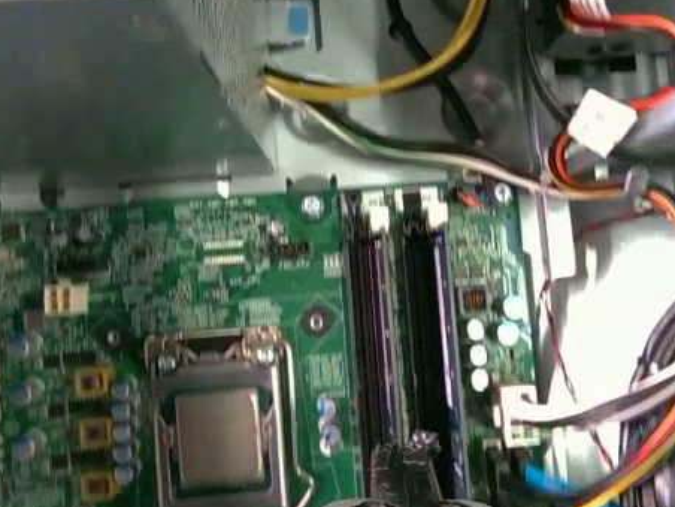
[request] From the camera, how far is the spot at column 523, row 103 in centimetres? Digits only.
[reply] 23.7
[request] Which sits closer to the camera, the spot at column 30, row 404 or the spot at column 42, row 17, in this frame?
[reply] spot at column 42, row 17
[request] How far is the spot at column 202, row 284 from me, looking through this camera in centimetres? Digits only.
[reply] 22.5
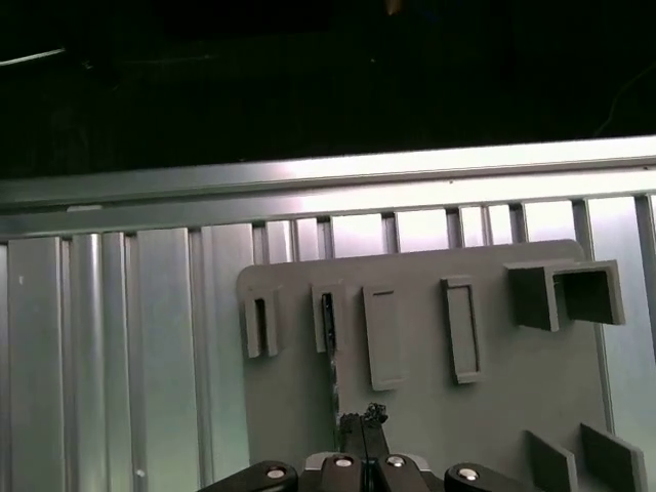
[request] From the camera, how far is the spot at column 564, row 423 in centimetres? Digits only.
[reply] 23.5
[request] Which sits closer to the camera, the spot at column 122, row 211 or the spot at column 338, row 54, in this frame?
[reply] spot at column 122, row 211
[request] How far is the spot at column 247, row 299 from me, looking through this camera in centimetres? Digits only.
[reply] 21.6
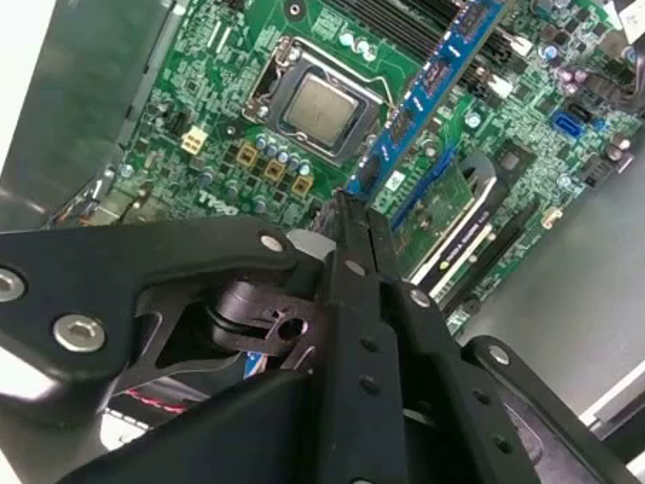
[request] From the camera, how far is the spot at column 413, row 67 in centimetres? Digits only.
[reply] 30.8
[request] Which sits closer to the camera, the spot at column 59, row 271 or the spot at column 231, row 133, in this frame?
[reply] spot at column 59, row 271
[request] How far is the spot at column 158, row 268 from me, looking through this camera in centimetres? Digits only.
[reply] 9.3
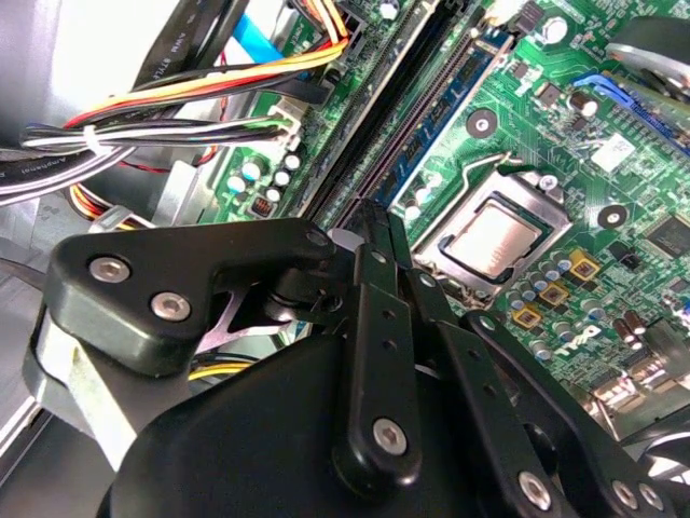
[request] From the camera, how far is the spot at column 636, row 330 in centimetres? Digits only.
[reply] 20.9
[request] Which sits closer to the camera, the spot at column 444, row 229 or the spot at column 327, row 451, in this frame?
[reply] spot at column 327, row 451
[request] How far is the spot at column 605, row 89 from me, looking through this camera in centimetres? Digits only.
[reply] 14.3
